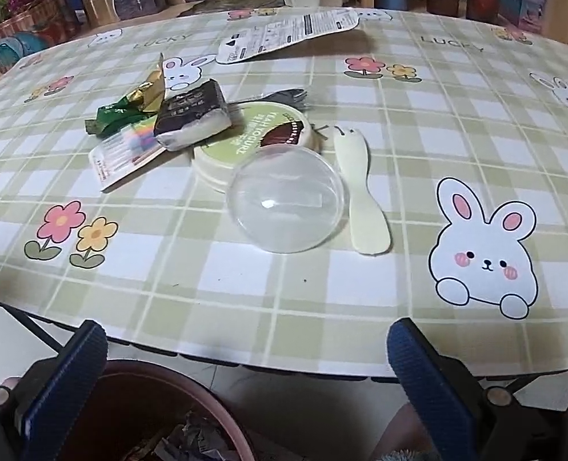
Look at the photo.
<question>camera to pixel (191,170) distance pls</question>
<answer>around 23.5 cm</answer>
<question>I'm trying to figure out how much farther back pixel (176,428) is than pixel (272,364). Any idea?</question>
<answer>around 22.0 cm</answer>
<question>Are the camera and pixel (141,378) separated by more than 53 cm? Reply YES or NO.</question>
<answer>NO</answer>
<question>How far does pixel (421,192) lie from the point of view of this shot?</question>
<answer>around 20.8 cm</answer>
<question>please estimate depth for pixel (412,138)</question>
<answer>around 24.5 cm</answer>
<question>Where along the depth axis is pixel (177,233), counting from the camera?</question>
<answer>around 19.9 cm</answer>
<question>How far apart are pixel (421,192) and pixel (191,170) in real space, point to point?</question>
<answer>around 15.3 cm</answer>
